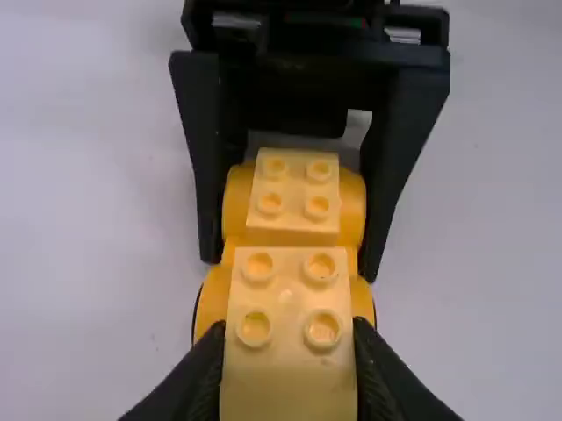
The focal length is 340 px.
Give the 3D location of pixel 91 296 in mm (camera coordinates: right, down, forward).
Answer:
(-81, 34, 140)

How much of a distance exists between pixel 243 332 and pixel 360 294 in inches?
1.84

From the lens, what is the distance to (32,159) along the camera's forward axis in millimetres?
173

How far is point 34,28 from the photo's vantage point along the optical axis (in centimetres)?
22.7

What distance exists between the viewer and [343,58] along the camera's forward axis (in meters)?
0.12

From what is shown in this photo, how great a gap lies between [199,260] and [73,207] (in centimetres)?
6.7

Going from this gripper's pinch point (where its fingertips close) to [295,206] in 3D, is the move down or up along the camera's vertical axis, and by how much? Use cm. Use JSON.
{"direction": "up", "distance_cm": 3.7}

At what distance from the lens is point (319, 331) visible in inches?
3.35

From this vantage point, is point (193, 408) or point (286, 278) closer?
point (193, 408)

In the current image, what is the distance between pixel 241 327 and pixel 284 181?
58 mm

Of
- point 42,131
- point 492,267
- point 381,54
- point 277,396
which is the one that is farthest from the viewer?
point 42,131

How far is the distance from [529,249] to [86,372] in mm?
202

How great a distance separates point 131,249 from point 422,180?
0.15 m

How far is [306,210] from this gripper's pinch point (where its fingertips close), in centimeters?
4.2

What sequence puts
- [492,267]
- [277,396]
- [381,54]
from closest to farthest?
1. [277,396]
2. [381,54]
3. [492,267]

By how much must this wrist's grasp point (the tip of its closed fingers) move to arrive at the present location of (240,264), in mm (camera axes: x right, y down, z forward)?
(-14, -20, 2)

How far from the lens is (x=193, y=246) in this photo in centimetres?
15.5

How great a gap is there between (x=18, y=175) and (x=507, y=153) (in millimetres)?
265

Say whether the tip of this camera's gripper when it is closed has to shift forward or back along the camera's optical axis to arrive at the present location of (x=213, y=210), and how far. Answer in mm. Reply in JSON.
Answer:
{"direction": "forward", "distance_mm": 40}

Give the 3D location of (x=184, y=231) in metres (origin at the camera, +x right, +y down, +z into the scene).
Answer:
(-0.048, 0.008, 0.158)

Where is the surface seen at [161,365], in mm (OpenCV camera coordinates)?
(-48, 57, 129)

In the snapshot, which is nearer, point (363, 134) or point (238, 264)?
point (238, 264)

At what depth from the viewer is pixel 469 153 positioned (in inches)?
7.78

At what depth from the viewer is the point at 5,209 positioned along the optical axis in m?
0.16

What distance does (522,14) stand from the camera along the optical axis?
0.28 metres

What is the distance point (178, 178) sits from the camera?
0.569 ft

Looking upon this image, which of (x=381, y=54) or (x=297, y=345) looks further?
(x=381, y=54)
